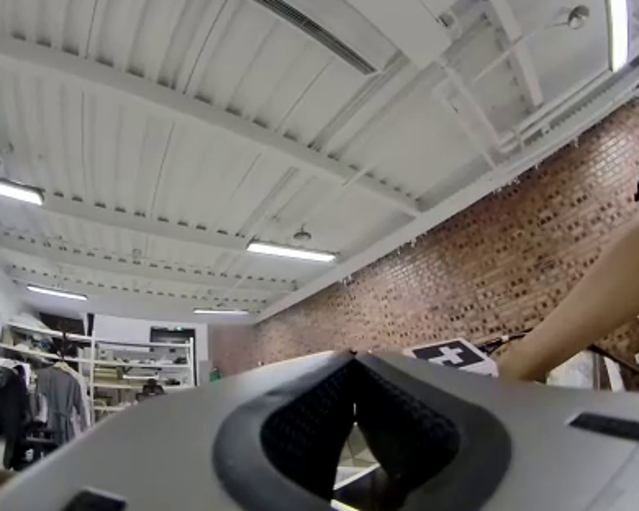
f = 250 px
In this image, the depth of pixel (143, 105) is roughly 1.23 meters.
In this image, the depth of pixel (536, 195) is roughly 1.90 meters.
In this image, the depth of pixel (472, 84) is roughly 1.45 meters.
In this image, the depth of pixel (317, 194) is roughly 2.57 meters.
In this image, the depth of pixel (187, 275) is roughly 3.72 meters.
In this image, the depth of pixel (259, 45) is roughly 1.18 meters.
